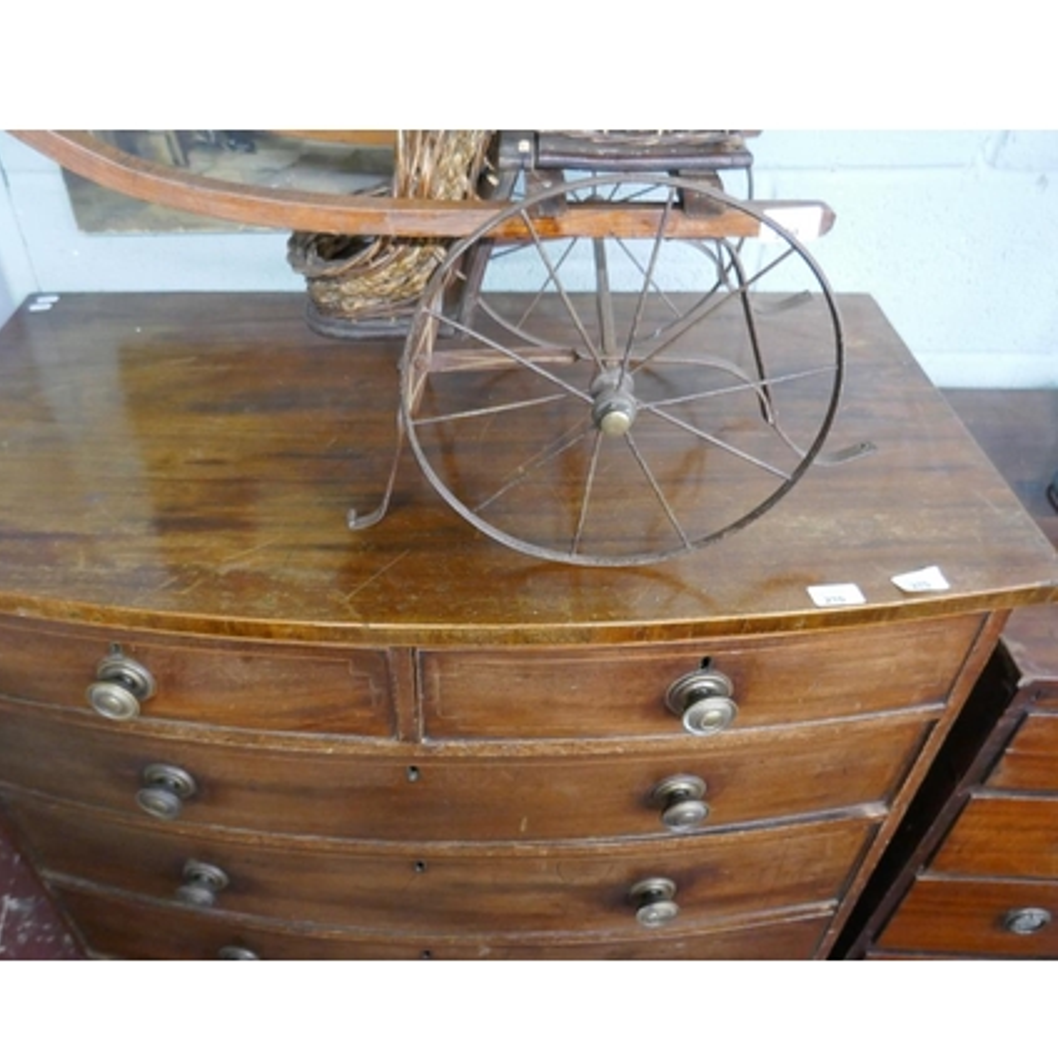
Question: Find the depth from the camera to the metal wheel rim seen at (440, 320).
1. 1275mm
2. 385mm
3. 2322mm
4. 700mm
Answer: 1

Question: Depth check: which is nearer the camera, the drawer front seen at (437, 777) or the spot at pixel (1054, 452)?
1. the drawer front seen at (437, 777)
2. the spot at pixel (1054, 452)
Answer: 1

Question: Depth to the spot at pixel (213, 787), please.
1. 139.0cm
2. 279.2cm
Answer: 1

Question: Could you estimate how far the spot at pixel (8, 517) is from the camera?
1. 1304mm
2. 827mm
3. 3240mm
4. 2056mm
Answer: 1

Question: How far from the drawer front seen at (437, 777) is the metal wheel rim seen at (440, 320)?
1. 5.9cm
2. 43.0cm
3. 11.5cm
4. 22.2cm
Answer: 2

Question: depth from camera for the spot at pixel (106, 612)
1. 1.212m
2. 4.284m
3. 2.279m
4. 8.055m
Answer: 1

